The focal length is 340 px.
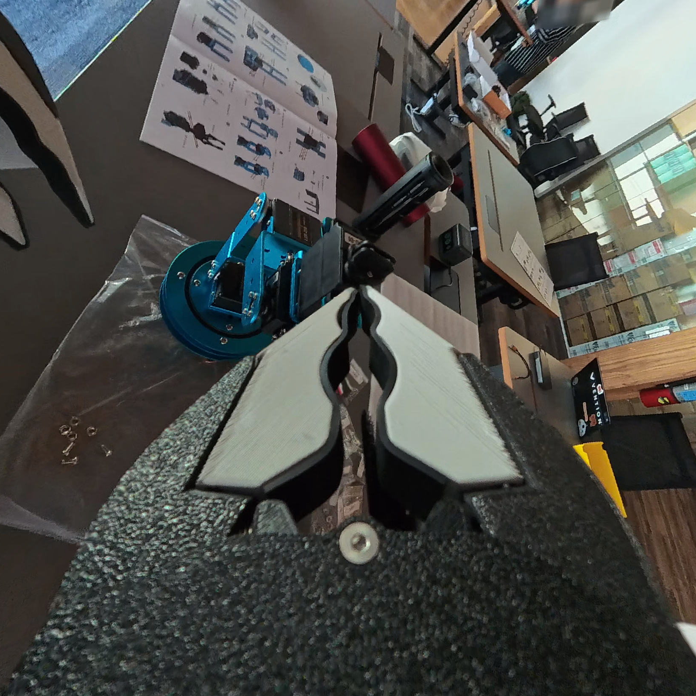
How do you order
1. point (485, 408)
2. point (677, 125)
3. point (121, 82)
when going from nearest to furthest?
1. point (485, 408)
2. point (121, 82)
3. point (677, 125)

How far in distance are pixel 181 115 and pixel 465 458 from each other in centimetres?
56.5

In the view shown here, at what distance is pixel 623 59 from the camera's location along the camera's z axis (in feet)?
14.47

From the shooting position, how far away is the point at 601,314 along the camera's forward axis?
12.528 ft

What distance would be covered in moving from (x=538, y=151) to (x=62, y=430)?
4.24 metres

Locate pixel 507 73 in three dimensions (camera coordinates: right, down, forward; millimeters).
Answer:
(1628, -2797, 3194)

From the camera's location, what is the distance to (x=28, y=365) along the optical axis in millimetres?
299

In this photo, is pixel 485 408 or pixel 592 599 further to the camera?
pixel 485 408

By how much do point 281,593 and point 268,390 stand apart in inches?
1.75

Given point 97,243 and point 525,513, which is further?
point 97,243

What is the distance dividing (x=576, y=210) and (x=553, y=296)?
134.89 inches

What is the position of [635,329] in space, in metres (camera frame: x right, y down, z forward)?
(3.098, -0.208, 3.510)

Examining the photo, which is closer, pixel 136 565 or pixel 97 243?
pixel 136 565

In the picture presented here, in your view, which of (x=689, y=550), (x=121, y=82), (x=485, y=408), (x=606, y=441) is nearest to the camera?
(x=485, y=408)

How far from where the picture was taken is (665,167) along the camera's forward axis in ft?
12.07

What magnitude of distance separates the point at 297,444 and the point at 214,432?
0.061 feet

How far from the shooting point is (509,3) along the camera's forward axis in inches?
114.55

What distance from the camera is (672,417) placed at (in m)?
2.13

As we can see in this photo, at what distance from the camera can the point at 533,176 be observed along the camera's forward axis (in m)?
3.18

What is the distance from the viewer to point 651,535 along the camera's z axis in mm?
3812

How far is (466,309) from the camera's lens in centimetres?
75.2

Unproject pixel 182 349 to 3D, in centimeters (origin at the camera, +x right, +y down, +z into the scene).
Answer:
(-17.4, -0.1, 37.2)

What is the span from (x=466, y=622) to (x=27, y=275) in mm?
413
